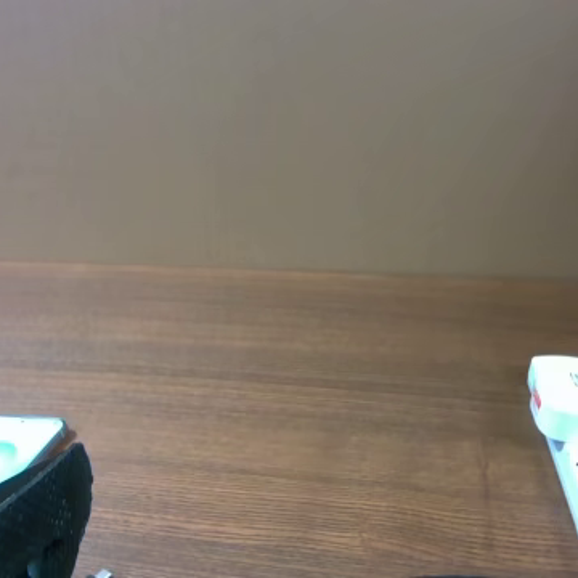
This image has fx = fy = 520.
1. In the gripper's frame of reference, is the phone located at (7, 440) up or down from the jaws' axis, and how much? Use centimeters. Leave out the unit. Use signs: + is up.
-17.3
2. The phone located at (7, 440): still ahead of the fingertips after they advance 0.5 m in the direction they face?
No.
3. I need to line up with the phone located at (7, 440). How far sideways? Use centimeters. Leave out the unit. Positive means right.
-23.4
